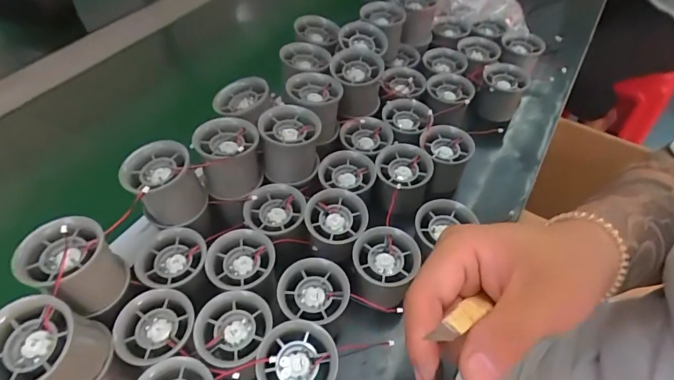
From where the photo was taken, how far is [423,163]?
415 mm

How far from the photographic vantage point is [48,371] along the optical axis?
0.238 metres

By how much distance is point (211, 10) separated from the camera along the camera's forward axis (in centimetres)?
104.7

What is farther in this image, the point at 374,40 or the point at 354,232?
the point at 374,40

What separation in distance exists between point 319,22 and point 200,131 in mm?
220

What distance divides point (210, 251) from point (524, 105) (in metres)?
0.485

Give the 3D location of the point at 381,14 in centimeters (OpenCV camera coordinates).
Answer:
(5.5, -21.8, 50.4)

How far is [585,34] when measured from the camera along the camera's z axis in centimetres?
65.8

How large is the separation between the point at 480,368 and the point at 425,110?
1.076ft

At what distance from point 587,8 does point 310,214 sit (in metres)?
0.653

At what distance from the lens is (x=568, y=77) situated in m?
0.558

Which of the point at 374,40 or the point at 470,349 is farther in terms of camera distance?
the point at 374,40

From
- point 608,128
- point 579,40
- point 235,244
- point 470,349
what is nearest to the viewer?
point 470,349

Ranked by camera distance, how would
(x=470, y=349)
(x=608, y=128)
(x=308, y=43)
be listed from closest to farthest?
(x=470, y=349) < (x=308, y=43) < (x=608, y=128)

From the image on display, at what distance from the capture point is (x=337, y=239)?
358 millimetres

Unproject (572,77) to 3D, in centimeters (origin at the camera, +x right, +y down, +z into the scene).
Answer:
(33.2, -15.8, 56.9)

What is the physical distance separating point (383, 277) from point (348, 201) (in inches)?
3.18

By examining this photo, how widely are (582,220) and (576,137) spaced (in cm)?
118.7

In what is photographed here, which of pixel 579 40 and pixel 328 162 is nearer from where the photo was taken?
pixel 328 162

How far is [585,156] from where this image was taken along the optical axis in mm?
1293

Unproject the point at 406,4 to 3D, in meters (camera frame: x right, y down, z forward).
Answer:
(0.090, -0.241, 0.526)

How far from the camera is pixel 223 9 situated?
101.7cm

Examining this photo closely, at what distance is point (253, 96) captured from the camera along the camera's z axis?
399mm
